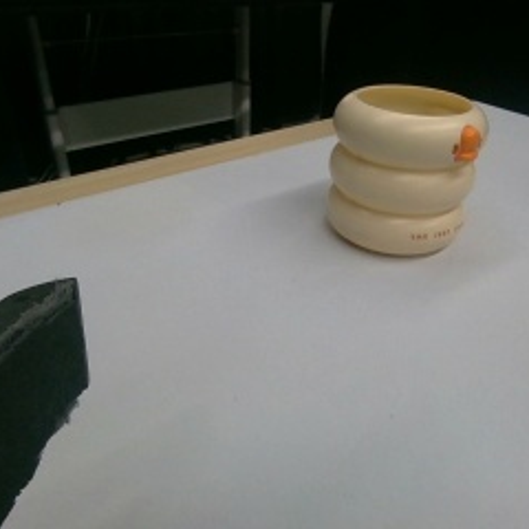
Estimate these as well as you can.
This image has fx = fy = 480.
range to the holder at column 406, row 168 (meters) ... 0.303
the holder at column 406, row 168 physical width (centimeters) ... 9.6
